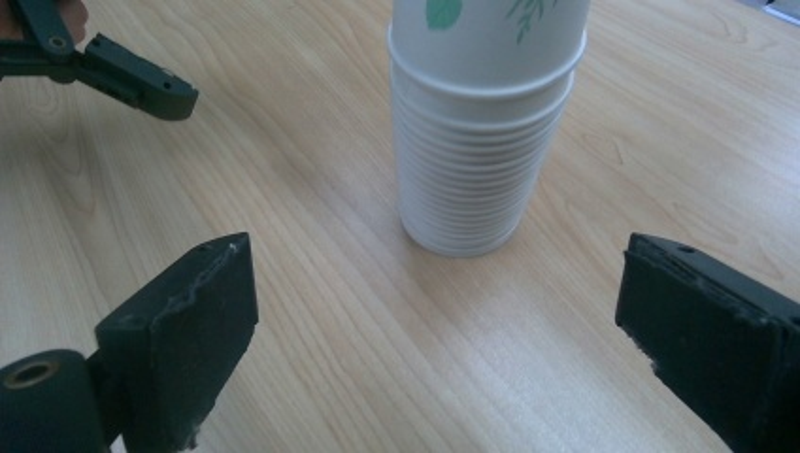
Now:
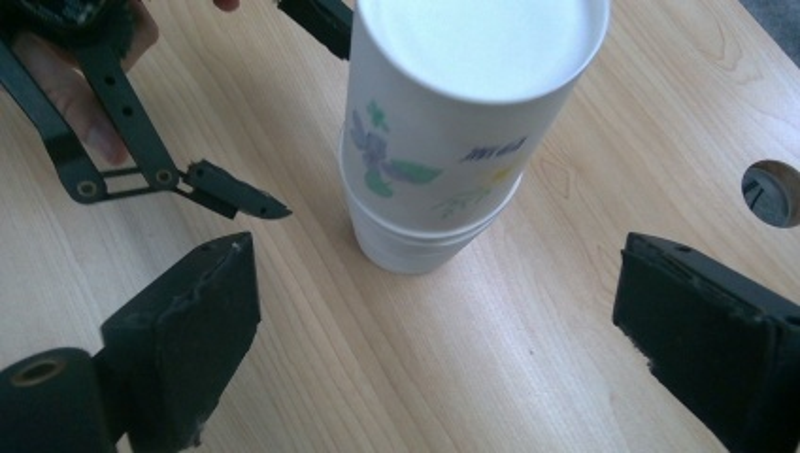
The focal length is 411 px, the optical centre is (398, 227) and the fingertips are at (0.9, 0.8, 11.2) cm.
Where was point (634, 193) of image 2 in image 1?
[693, 151]
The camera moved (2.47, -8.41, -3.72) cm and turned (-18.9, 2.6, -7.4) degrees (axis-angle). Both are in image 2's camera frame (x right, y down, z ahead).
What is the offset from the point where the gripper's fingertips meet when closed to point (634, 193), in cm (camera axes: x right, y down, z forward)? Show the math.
Same point in image 1: (693, 151)
Lens distortion: small
Without the rotation = (693, 151) rotated by (18.9, -2.6, 7.4) degrees = (712, 45)
Shift in y = 45 - 193 = -148 px
Pixels from centre = 45 - 227 = -182 px
Depth = (focal length · move down - pixels from centre · move ahead) / shift = (411 · (-8.41) - (-182) · (-3.72)) / (-148) = (-3456.51 - 677.04) / (-148) = -4133.55 / (-148) = 27.9 cm
Right of the camera ≈ 16.2 cm
Down from the camera ≈ -2.3 cm
Offset = (right, down, depth) - fingertips = (16.2, -2.3, 27.9) - (0.9, 0.8, 11.2) = (15.3, -3.1, 16.7) cm
Between the fingers? no
